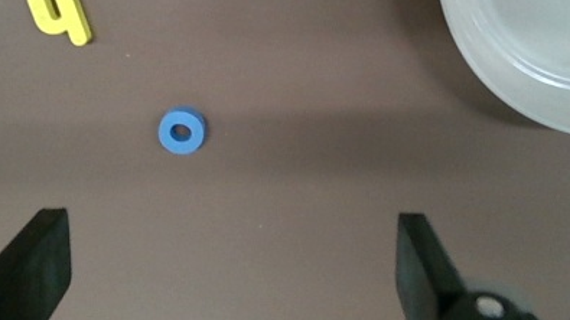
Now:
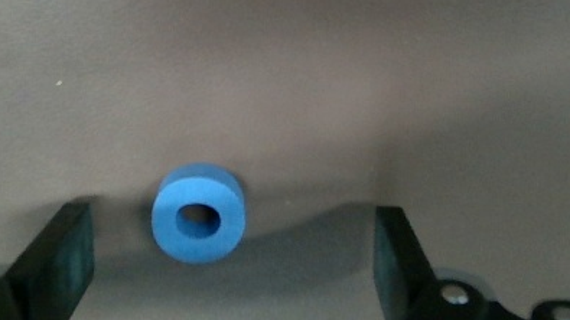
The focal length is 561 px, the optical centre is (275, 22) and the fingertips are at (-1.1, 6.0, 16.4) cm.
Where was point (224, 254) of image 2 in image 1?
[191, 151]
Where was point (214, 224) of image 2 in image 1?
[188, 136]
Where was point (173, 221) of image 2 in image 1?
[169, 131]
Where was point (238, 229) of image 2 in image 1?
[200, 140]
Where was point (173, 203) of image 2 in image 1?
[170, 123]
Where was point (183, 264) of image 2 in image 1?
[171, 153]
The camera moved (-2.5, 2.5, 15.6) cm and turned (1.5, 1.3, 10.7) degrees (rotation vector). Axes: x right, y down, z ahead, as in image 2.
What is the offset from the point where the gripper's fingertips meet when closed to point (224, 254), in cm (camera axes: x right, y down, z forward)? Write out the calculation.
Same point in image 1: (191, 151)
Lens distortion: small
Corrected for the turn = (191, 151) rotated by (-1.5, -1.3, -10.7) degrees = (204, 182)
Disparity in y = 182 - 254 = -72 px
Pixels from centre = 182 - 22 = 160 px
Depth = (focal length * move down - pixels from centre * move ahead) / disparity = (561 * 2.5 - 160 * 15.6) / (-72) = (1402.5 - 2496) / (-72) = -1093.5 / (-72) = 15.2 cm
Right of the camera = (x - centre x) * depth / focal length = (224 - 275) * 15.2 / 561 = -1.4 cm
Down from the camera = (y - centre y) * depth / focal length = (254 - 22) * 15.2 / 561 = 6.3 cm
Offset = (right, down, depth) - fingertips = (-1.4, 6.3, 15.2) - (-1.1, 6.0, 16.4) = (-0.3, 0.3, -1.2) cm
Between the fingers? yes
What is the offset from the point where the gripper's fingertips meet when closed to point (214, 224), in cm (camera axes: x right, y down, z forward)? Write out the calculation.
Same point in image 1: (188, 136)
Lens distortion: small
Corrected for the turn = (188, 136) rotated by (-1.5, -1.3, -10.7) degrees = (199, 167)
Disparity in y = 167 - 224 = -57 px
Pixels from centre = 167 - 22 = 145 px
Depth = (focal length * move down - pixels from centre * move ahead) / disparity = (561 * 2.5 - 145 * 15.6) / (-57) = (1402.5 - 2262) / (-57) = -859.5 / (-57) = 15.1 cm
Right of the camera = (x - centre x) * depth / focal length = (214 - 275) * 15.1 / 561 = -1.6 cm
Down from the camera = (y - centre y) * depth / focal length = (224 - 22) * 15.1 / 561 = 5.4 cm
Offset = (right, down, depth) - fingertips = (-1.6, 5.4, 15.1) - (-1.1, 6.0, 16.4) = (-0.5, -0.6, -1.3) cm
Between the fingers? yes
